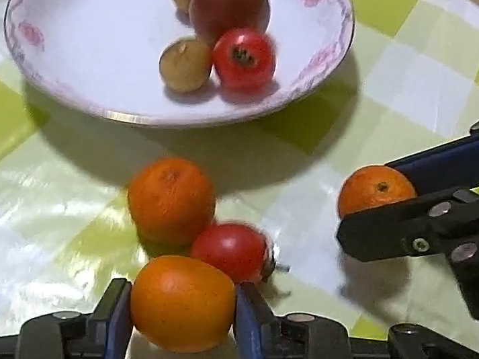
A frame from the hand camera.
(1) If you swept your eyes up from the bottom edge of the picture, which of the dark red tomato near (244, 56) or the orange near (181, 298) would you come to first?
Solution: the orange
(2) If a waterline drawn on the image rose steadily from its bottom edge, which of the dark red tomato near (244, 56) or the orange near (181, 298) would it reach first?
Solution: the orange
(3) Turning the camera which way, right or left, would fail to move the flowered plate near (91, 19) toward the centre of the frame?
Solution: right
